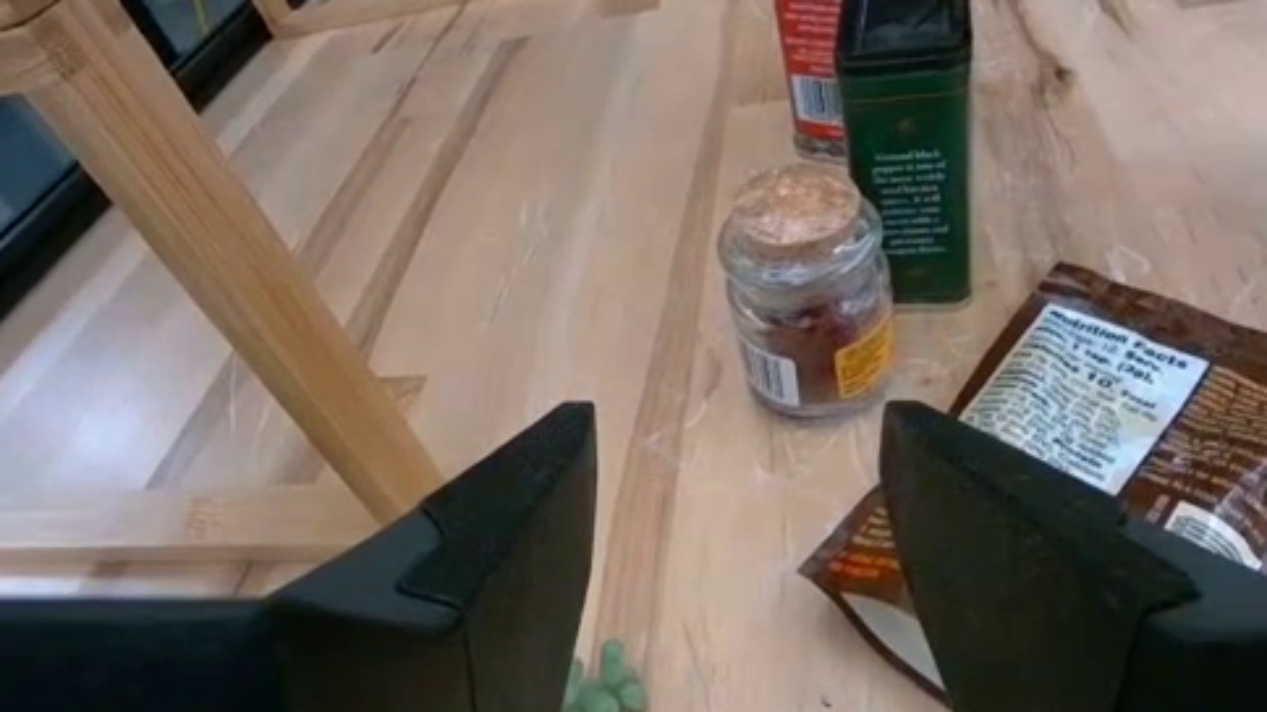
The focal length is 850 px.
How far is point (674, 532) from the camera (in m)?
0.210
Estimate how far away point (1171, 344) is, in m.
0.212
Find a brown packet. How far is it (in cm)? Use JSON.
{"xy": [1205, 417], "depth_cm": 19.4}
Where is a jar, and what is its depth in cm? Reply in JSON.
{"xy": [804, 260], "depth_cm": 19.3}
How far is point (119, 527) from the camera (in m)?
0.248
